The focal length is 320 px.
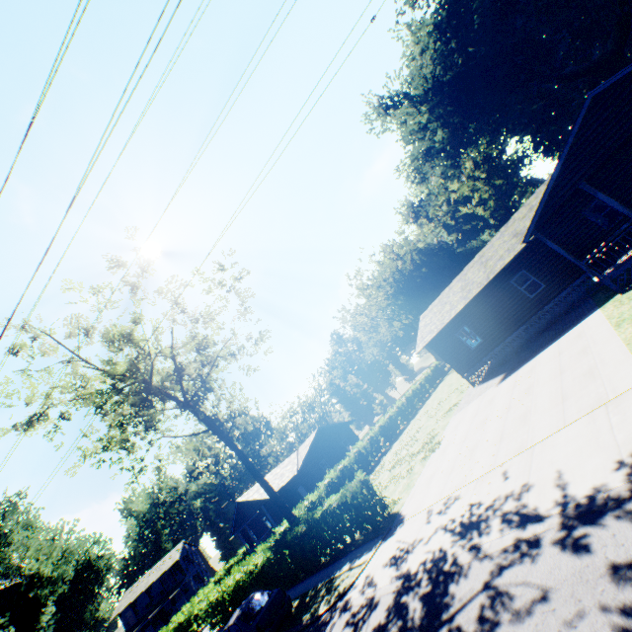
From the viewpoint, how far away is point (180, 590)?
46.7 meters

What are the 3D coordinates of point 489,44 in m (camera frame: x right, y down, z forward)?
(17.52, -27.40, 31.94)

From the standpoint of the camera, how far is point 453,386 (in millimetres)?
31484

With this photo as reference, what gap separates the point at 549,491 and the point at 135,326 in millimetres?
21139

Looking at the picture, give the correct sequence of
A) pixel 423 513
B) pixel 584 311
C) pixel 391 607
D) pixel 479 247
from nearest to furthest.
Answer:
pixel 391 607 → pixel 423 513 → pixel 584 311 → pixel 479 247

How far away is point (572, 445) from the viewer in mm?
7418

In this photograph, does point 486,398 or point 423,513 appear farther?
point 486,398

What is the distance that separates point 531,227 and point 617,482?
491 inches

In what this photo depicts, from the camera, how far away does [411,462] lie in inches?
753

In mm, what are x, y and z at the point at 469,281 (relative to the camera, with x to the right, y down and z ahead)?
(11177, -2480, 23000)

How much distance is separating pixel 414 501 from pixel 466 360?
12.7 metres

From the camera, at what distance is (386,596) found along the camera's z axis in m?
8.49

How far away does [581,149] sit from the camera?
13.6 m

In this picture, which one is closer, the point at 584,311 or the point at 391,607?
the point at 391,607

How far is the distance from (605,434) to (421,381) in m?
40.7

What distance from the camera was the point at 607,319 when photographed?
12664 millimetres

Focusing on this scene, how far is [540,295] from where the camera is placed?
64.0 ft

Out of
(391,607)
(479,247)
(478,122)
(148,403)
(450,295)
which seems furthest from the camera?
(479,247)

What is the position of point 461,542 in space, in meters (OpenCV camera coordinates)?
(3.57, 5.55, 7.73)

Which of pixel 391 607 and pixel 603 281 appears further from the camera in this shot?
pixel 603 281

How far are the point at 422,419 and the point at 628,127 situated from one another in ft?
81.6

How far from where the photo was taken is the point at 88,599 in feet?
203

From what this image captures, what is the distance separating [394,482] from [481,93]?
41596mm
